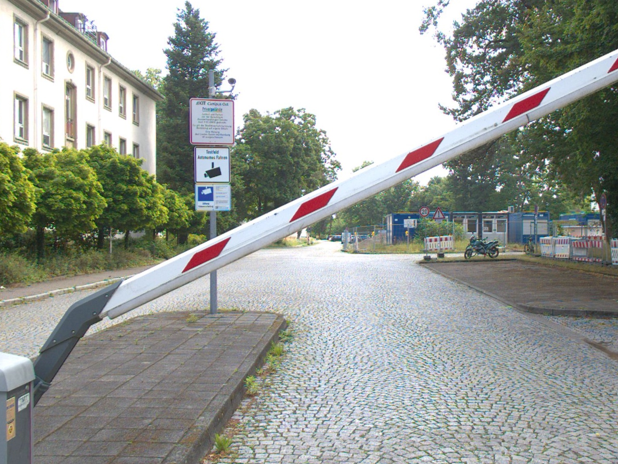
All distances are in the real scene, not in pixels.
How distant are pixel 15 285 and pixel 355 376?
16.7 metres

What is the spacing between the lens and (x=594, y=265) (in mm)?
28407

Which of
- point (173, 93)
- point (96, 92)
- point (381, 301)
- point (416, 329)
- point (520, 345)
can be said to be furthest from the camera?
point (173, 93)

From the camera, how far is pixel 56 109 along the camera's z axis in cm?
3776

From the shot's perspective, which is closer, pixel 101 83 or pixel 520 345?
pixel 520 345

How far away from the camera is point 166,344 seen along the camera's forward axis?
8606 millimetres

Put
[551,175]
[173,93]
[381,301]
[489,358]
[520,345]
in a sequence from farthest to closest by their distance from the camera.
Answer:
[173,93] > [551,175] > [381,301] > [520,345] > [489,358]

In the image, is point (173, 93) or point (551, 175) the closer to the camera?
point (551, 175)

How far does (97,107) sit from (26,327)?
3345cm

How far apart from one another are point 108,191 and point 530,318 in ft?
69.4

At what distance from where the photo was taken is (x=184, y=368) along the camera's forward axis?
7.30m

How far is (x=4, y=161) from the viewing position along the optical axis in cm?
1952

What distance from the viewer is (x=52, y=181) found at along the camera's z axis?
82.1 feet

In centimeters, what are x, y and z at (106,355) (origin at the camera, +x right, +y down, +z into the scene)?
(-228, 133, 802)

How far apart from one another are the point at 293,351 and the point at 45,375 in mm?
6452

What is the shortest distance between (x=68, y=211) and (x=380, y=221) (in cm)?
4308

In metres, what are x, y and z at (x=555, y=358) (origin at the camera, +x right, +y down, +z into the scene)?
(3.36, 1.64, 9.30)

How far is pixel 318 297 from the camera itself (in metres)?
17.1

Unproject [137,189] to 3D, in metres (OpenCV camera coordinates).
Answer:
(-7.36, -1.76, 30.49)

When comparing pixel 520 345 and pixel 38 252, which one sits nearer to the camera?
pixel 520 345

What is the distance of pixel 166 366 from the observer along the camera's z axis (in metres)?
7.45

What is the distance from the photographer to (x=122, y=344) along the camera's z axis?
8.72 meters

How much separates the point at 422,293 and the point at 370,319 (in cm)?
638
